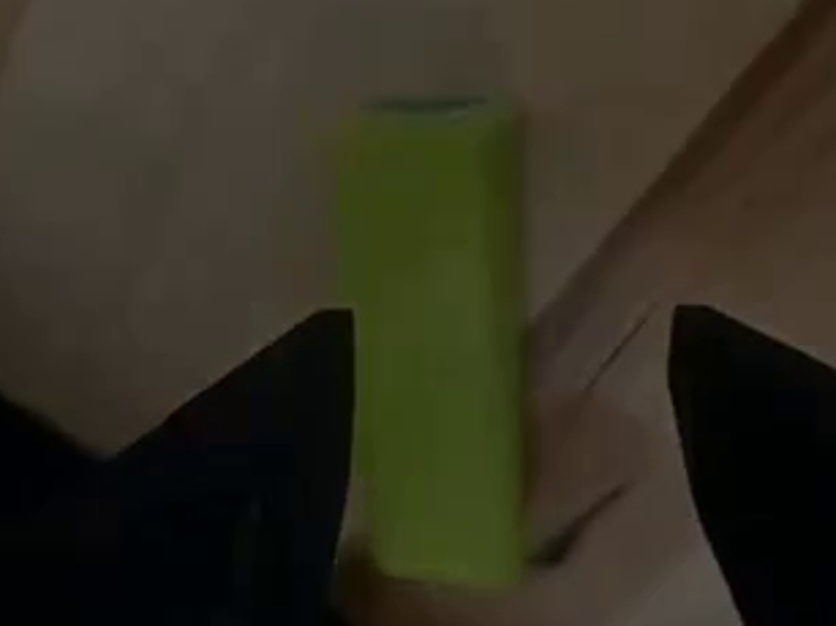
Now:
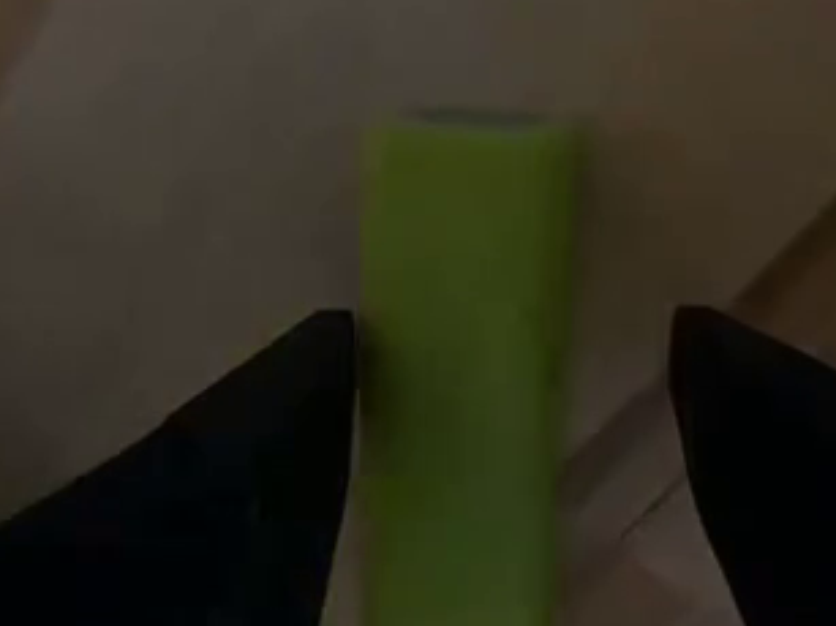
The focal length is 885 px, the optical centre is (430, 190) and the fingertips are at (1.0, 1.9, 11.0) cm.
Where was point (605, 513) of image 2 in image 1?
[577, 358]
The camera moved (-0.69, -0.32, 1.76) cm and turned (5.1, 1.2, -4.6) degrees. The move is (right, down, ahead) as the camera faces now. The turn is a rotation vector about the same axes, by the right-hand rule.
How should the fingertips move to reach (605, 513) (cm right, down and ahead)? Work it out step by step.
Match in image 1: (577, 358)
Lens distortion: small
Without the rotation = (577, 358) rotated by (-5.1, -1.2, 4.6) degrees = (544, 451)
Parallax in y = 451 - 513 = -62 px
Pixels from centre = 451 - 190 = 261 px
Depth = (focal length * move down - pixels from centre * move ahead) / parallax = (885 * (-0.32) - 261 * 1.76) / (-62) = (-283.2 - 459.36) / (-62) = -742.56 / (-62) = 12.0 cm
Right of the camera = (x - centre x) * depth / focal length = (605 - 430) * 12.0 / 885 = 2.4 cm
Down from the camera = (y - centre y) * depth / focal length = (513 - 190) * 12.0 / 885 = 4.4 cm
From the fingertips = (right, down, depth) - fingertips = (2.4, 4.4, 12.0) - (1.0, 1.9, 11.0) = (1.4, 2.5, 1.0) cm
Would closing now pinch that exact spot? no
